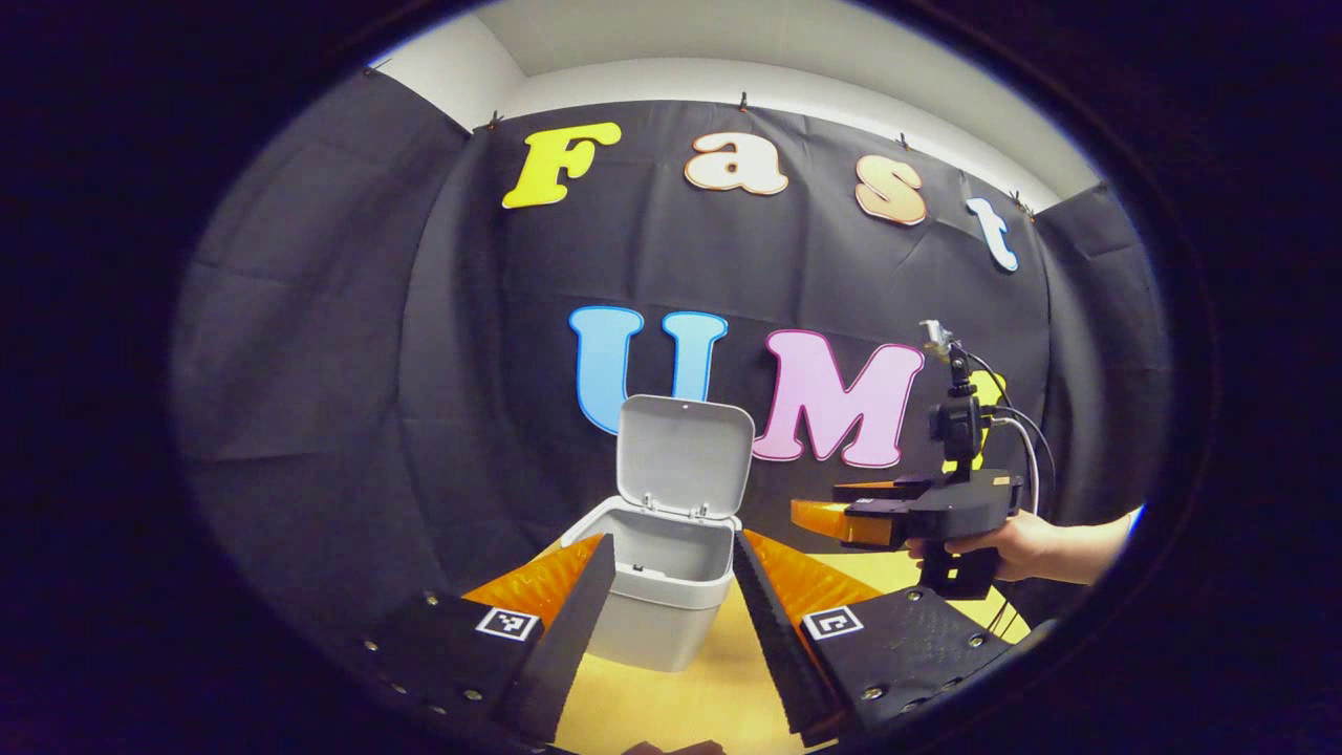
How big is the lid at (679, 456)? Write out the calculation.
Actual span ≈ 19.9 cm
Edge pixels: (617, 448), (749, 465)
Span in the image = sqrt((749 - 617)^2 + (465 - 448)^2) = 133 px
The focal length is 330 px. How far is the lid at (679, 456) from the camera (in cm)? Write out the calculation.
Distance from the camera = focal length * actual span / span in the image = 330 * 19.9 / 133 = 49.4 cm
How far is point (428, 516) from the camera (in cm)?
69.7
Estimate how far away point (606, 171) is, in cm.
66.7
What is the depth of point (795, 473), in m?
0.714
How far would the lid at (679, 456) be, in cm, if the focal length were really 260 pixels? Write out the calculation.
Distance from the camera = focal length * actual span / span in the image = 260 * 19.9 / 133 = 38.9 cm
